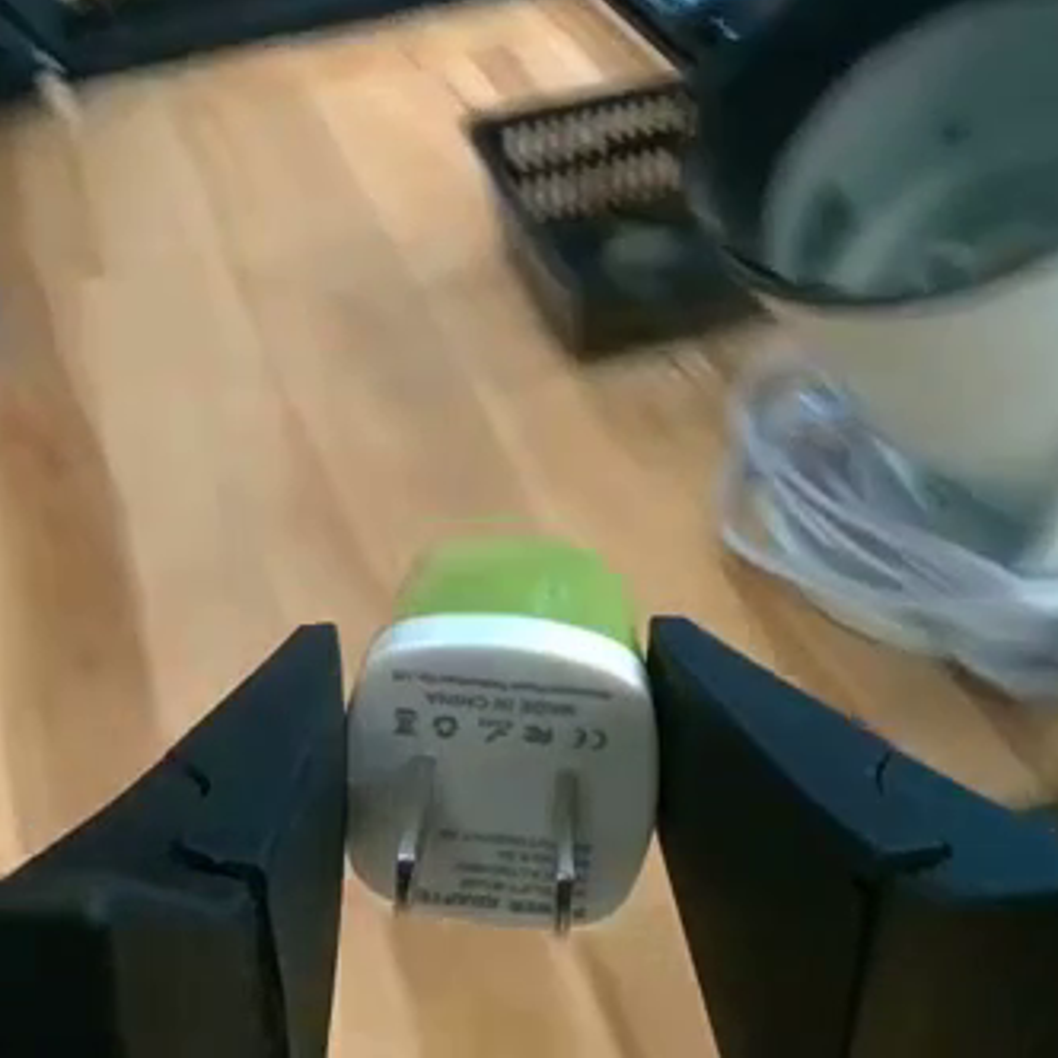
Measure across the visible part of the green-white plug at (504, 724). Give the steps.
Actual size ~ 3.8 cm
Edges: (491, 921), (518, 536)
Apparent size = sqrt((518 - 491)**2 + (921 - 536)**2) = 386 px
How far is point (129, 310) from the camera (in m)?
0.429
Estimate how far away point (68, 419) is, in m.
0.388
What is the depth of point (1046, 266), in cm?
17.6
